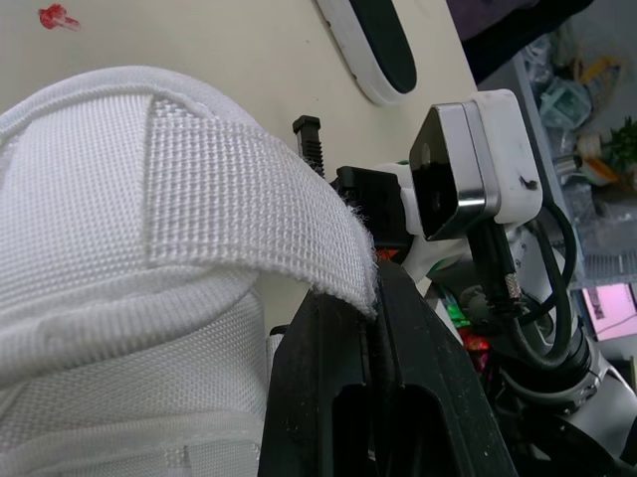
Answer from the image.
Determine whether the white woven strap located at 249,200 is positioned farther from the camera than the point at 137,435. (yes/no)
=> no
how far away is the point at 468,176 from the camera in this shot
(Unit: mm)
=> 128 mm.
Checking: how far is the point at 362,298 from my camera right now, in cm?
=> I'd estimate 7.0 cm.
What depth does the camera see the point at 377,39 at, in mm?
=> Its depth is about 312 mm.
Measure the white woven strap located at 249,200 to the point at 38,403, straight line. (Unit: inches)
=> I get 2.7 in.
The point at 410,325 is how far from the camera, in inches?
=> Looks like 2.6 in.
